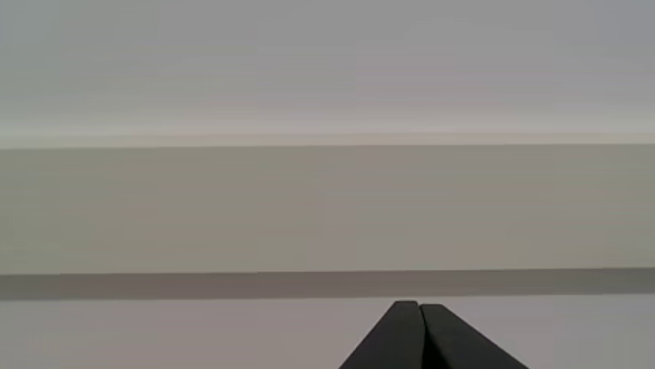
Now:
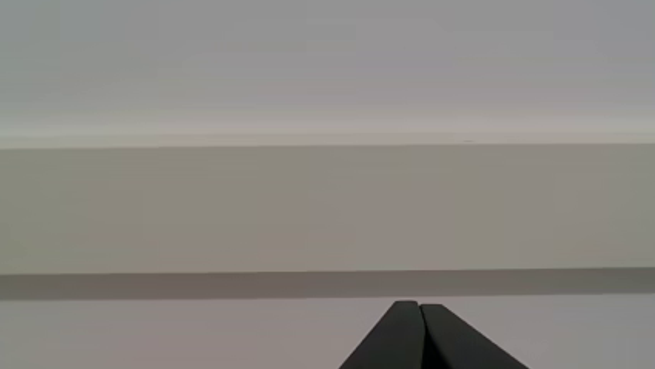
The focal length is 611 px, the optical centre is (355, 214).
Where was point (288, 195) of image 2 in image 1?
[298, 238]
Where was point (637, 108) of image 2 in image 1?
[625, 119]
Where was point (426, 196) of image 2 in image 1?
[428, 227]
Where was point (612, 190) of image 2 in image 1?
[612, 202]
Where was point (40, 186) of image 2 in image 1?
[72, 252]
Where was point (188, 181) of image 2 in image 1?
[204, 234]
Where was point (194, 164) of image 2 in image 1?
[207, 218]
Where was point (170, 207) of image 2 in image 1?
[190, 260]
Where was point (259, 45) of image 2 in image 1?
[253, 101]
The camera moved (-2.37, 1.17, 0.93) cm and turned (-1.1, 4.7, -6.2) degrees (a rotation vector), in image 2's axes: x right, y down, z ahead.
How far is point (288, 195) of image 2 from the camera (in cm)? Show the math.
Same point in image 1: (298, 238)
Lens distortion: small
Without the rotation = (298, 238) rotated by (1.1, -4.7, 6.2) degrees = (245, 217)
Shift in x = 245 − 288 = -43 px
Pixels from centre = 245 − 355 = -110 px
Depth = (focal length × move right − pixels from centre × move ahead) / shift = (611 × (-2.37) − (-110) × 0.93) / (-43) = (-1448.07 − (-102.3)) / (-43) = -1345.77 / (-43) = 31.3 cm
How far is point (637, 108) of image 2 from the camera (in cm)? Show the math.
Same point in image 1: (625, 119)
Lens distortion: small
Without the rotation = (625, 119) rotated by (1.1, -4.7, 6.2) degrees = (577, 136)
Shift in x = 577 − 637 = -60 px
Pixels from centre = 577 − 355 = 222 px
Depth = (focal length × move right − pixels from centre × move ahead) / shift = (611 × (-2.37) − 222 × 0.93) / (-60) = (-1448.07 − 206.46) / (-60) = -1654.53 / (-60) = 27.6 cm
